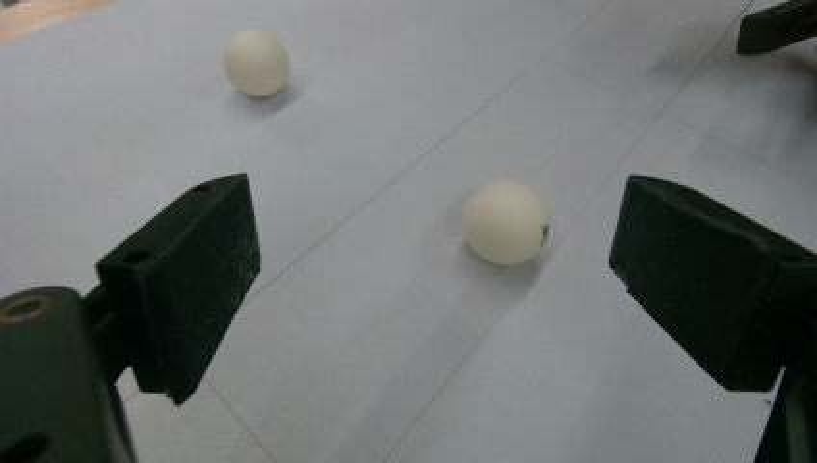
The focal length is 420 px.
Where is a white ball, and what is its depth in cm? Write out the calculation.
Location: (505, 209)
Endpoints: (465, 222), (548, 222)
Size in pixels = 548 - 465 = 83 px
True size ≈ 3.7 cm
Distance from the camera = focal length · true size / size in pixels = 420 · 3.7 / 83 = 18.7 cm
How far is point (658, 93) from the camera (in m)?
0.300
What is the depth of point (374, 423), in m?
0.165
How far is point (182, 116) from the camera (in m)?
0.264
